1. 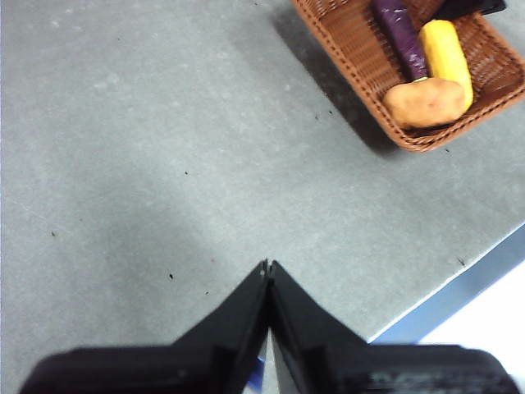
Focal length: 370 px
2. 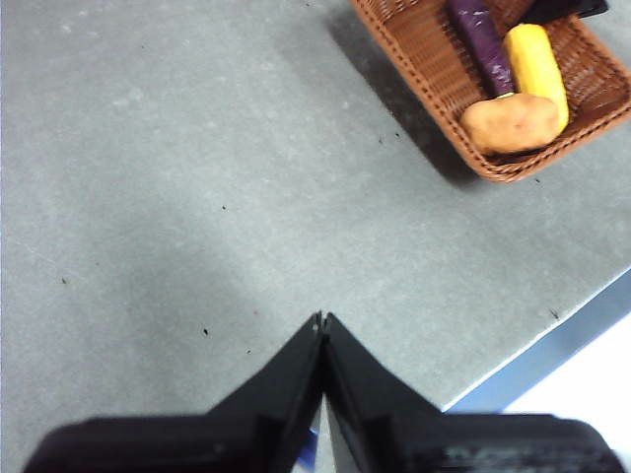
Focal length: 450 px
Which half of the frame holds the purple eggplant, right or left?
Right.
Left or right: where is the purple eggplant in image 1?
Right.
